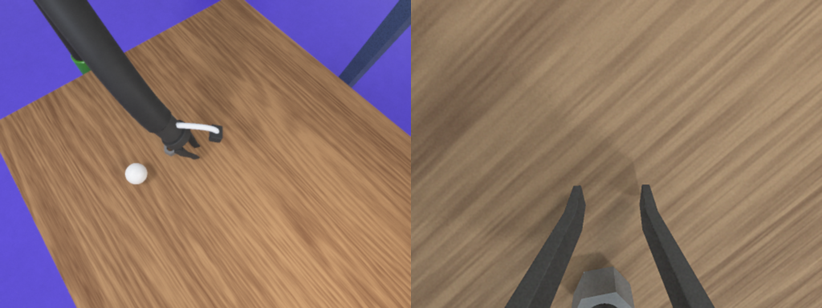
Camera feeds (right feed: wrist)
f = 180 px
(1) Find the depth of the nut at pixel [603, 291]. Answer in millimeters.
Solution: About 116 millimeters.
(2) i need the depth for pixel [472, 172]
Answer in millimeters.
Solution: About 109 millimeters.
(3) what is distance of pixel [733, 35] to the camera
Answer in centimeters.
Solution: About 10.8 centimeters.
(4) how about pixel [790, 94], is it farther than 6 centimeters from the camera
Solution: Yes.
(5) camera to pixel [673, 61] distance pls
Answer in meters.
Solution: About 0.108 meters.
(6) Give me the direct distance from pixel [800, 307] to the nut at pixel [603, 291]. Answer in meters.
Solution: About 0.196 meters.
